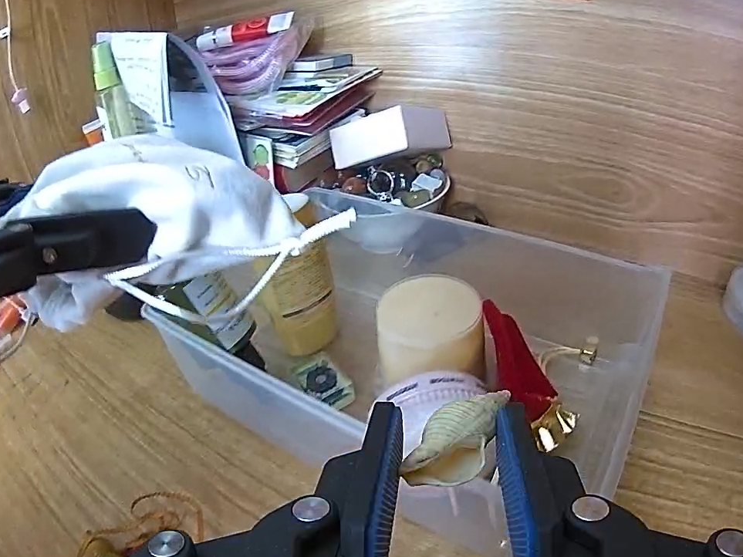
To grasp the small cream seashell at (449, 456), what opening width is needed?
Answer: 1.6 cm
What's the physical length of the small cream seashell at (449, 456)?
Answer: 2.7 cm
Estimate depth: the small cream seashell at (449, 456).
Answer: 11.3 cm
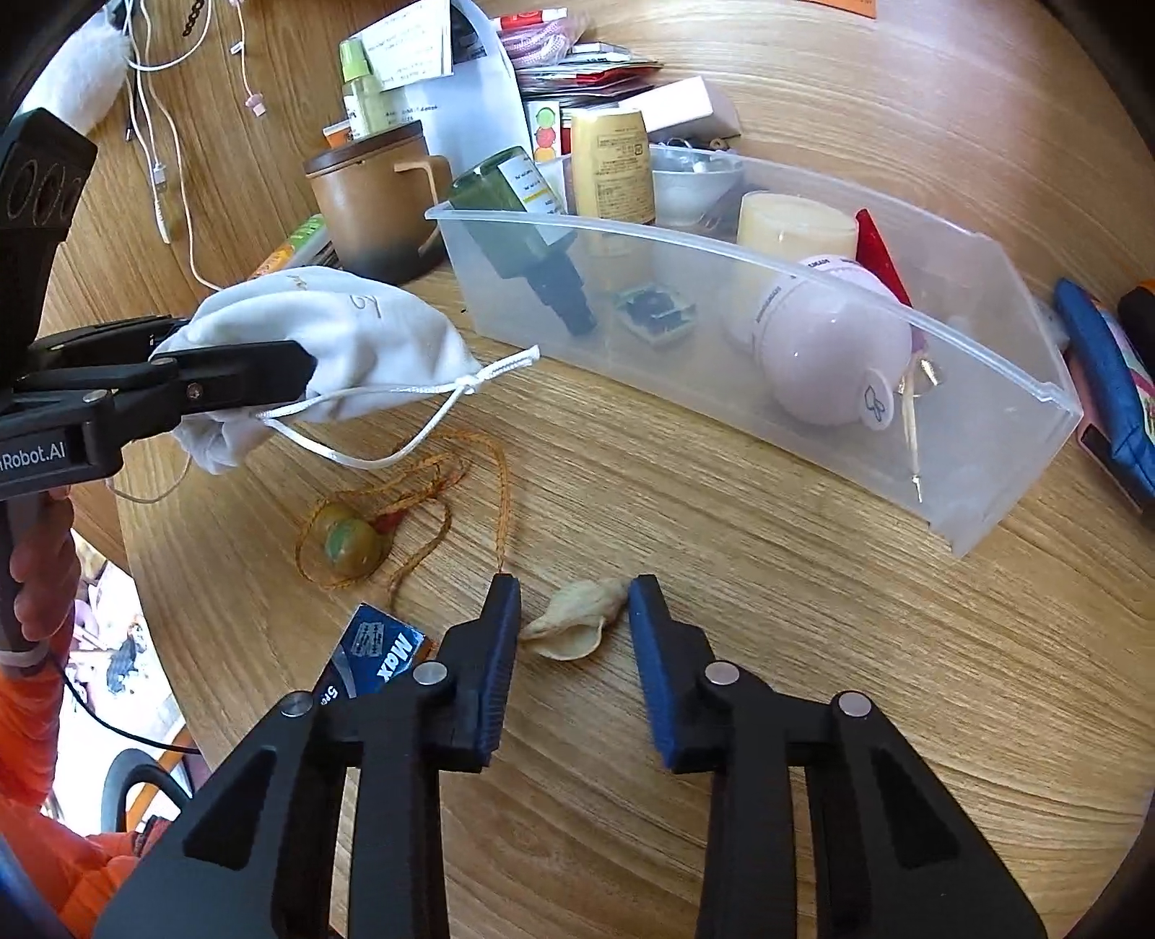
Estimate depth: the small cream seashell.
Answer: 11.5 cm
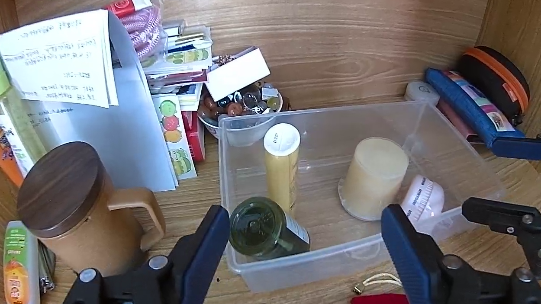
Estimate depth: the cream cylinder at (370, 186).
Answer: 23.5 cm
